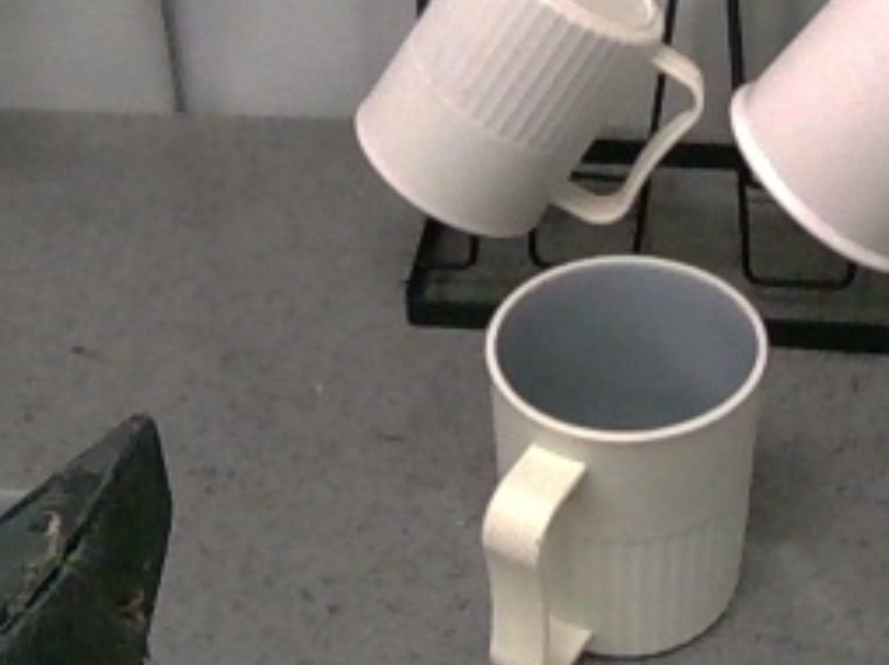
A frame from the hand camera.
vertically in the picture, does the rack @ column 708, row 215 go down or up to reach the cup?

down

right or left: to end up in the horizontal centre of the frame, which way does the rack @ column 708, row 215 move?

left

